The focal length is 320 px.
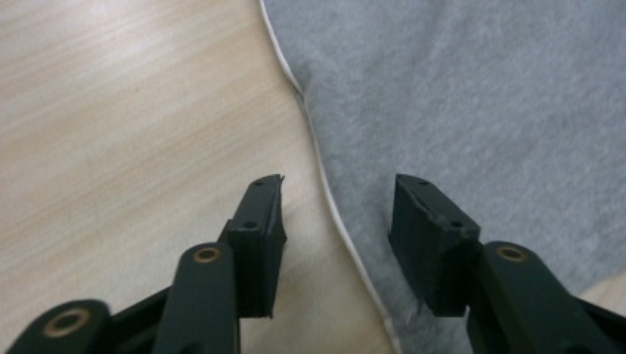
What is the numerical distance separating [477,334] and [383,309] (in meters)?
0.025

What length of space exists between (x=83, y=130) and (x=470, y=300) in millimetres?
149

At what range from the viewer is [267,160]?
12.5cm

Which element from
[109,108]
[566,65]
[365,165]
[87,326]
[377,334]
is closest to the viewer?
[87,326]

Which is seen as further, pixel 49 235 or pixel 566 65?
pixel 566 65

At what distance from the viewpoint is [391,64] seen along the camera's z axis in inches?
5.47

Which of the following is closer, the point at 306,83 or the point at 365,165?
the point at 365,165

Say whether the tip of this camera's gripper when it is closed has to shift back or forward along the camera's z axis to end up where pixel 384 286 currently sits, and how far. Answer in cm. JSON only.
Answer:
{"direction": "back", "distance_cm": 2.2}

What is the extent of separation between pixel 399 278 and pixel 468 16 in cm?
14.4

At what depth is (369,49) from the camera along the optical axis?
14.4 cm

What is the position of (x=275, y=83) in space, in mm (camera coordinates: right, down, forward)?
(-16, -41, 141)

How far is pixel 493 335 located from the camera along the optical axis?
0.213 feet

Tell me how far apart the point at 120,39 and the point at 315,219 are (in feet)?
0.425

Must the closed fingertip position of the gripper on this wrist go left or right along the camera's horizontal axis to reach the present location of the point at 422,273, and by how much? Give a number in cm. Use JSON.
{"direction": "right", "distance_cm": 1.7}

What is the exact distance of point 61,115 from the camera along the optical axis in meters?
0.132

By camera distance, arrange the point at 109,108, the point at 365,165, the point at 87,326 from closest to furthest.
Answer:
the point at 87,326 → the point at 365,165 → the point at 109,108

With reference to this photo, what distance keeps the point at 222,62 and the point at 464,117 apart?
107 millimetres

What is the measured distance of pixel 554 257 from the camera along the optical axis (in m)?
0.102

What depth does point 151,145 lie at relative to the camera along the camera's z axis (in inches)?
4.99

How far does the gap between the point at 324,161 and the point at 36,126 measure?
0.119 m

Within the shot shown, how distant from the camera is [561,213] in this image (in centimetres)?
11.2

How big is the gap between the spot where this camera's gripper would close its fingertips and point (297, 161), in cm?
2.4

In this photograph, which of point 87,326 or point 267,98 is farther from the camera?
point 267,98

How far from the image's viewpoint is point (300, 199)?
0.110 m

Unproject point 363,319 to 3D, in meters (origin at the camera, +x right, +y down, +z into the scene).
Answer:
(0.014, 0.039, 0.087)

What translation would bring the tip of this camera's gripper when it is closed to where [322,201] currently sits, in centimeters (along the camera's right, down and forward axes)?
(-0.7, 0.1, -1.1)

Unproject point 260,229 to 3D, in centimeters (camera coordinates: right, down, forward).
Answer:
(-1.1, 1.2, 7.0)
